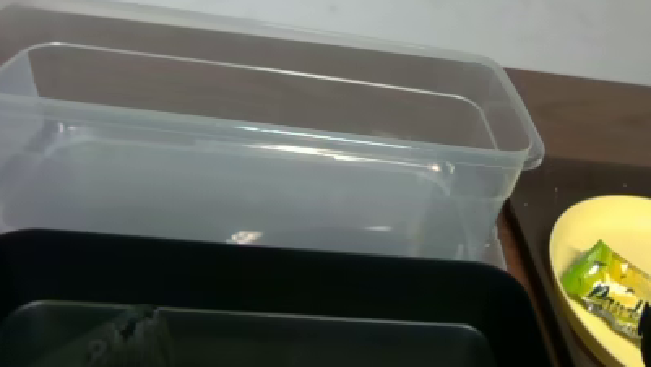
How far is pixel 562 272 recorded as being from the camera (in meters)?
0.32

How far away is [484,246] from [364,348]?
108mm

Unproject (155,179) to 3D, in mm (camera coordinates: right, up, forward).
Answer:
(-88, 3, 294)

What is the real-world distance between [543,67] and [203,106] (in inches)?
16.50

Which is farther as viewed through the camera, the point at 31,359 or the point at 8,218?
the point at 8,218

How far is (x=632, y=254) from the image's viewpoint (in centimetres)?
35.1

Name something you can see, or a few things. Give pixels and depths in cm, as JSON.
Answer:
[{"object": "tub", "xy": [219, 158], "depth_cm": 27.9}]

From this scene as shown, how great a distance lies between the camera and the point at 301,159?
0.28 metres

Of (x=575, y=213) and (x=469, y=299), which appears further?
(x=575, y=213)

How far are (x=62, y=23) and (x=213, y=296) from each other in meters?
0.21

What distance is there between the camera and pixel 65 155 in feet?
0.93

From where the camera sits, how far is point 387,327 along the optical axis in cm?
28.9

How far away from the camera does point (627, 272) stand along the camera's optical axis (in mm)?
307

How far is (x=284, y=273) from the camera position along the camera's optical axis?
280mm

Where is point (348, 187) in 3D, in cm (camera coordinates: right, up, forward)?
(1.3, -0.2, 29.1)

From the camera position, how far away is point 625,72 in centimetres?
60.5

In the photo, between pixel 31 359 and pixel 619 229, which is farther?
pixel 619 229

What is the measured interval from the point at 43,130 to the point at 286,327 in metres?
0.15
